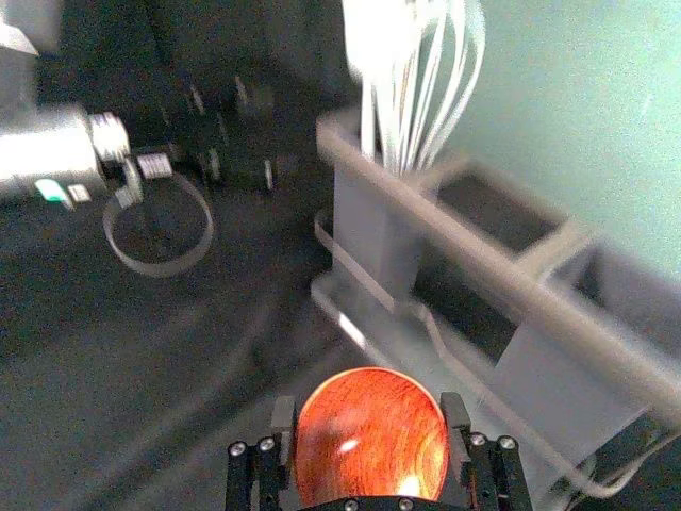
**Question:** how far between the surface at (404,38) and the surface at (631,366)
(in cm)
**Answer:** 17.5 centimetres

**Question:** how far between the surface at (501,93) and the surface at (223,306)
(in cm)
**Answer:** 65.3 centimetres

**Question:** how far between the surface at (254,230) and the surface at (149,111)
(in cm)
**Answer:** 14.8 centimetres

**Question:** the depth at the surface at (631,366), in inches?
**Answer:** 6.0 inches

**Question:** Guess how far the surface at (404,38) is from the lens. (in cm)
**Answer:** 20.8 centimetres

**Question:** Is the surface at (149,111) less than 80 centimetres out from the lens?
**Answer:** yes

